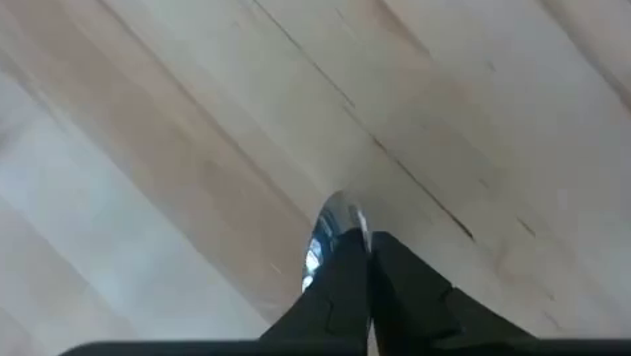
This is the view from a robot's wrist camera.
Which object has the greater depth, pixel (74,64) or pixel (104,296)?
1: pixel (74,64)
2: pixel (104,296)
2
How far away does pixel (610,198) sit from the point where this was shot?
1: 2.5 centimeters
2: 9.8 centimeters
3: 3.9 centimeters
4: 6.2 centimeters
2
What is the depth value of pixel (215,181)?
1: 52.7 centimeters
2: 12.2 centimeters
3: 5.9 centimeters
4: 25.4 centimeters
2
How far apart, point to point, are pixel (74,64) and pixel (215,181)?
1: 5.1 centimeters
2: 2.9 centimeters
1
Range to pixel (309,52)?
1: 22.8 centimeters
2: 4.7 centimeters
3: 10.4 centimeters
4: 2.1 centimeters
3
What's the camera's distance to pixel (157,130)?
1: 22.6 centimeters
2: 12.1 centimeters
2
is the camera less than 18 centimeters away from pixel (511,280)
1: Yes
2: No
1
